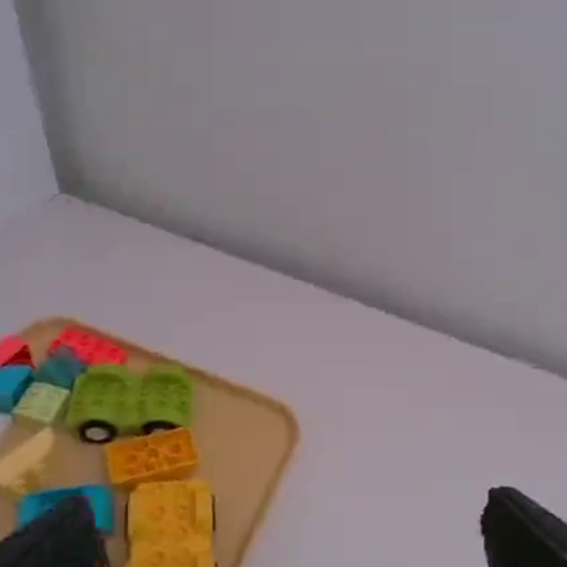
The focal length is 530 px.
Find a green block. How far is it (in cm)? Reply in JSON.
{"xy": [41, 407], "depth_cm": 40.8}
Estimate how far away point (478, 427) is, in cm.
46.9
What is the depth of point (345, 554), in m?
0.377
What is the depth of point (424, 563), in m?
0.378
